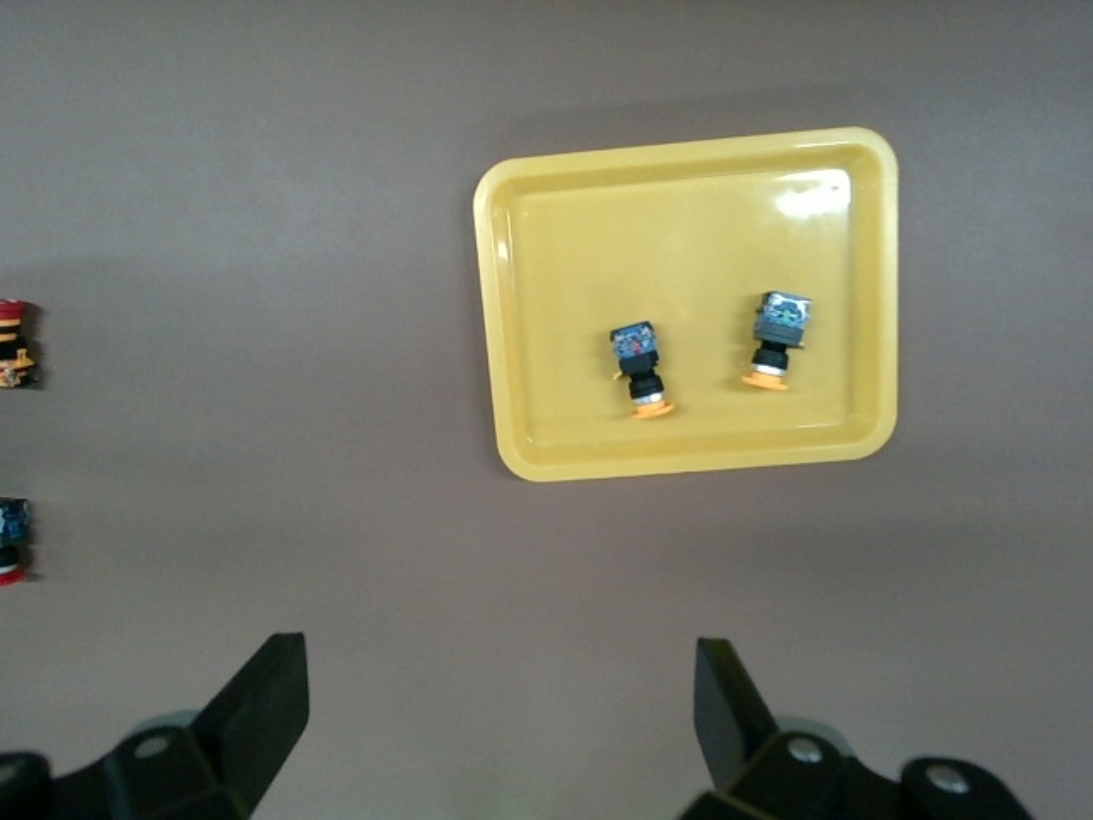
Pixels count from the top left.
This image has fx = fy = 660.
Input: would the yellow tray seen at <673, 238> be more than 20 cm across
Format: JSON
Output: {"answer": true}
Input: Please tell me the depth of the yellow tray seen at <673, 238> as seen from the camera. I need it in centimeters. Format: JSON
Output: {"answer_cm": 55.2}
